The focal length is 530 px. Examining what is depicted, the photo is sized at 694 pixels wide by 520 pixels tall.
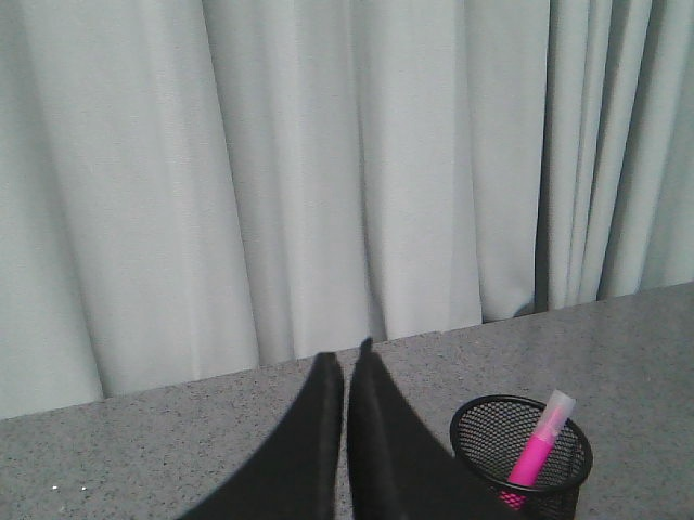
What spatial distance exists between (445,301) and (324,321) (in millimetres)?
150

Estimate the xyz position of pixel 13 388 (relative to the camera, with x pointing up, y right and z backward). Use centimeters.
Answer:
(-14.2, -31.7, -51.2)

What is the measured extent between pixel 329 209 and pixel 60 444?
33.2 centimetres

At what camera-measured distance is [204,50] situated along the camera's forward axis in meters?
0.45

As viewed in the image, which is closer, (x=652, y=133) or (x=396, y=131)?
(x=396, y=131)

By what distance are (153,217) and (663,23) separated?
627 millimetres

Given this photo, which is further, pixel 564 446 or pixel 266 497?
pixel 564 446

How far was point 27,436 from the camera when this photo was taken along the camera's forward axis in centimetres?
49.8

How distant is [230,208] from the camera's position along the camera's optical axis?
51.8cm

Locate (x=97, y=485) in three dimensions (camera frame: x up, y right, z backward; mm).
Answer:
(-203, -206, -444)

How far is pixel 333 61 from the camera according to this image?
1.733ft

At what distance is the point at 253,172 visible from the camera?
1.772 ft

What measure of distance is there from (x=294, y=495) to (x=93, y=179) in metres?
0.50

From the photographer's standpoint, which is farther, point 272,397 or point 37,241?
point 272,397

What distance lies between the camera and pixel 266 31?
0.50 m

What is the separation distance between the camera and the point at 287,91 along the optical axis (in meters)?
0.51

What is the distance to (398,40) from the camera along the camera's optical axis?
517 millimetres
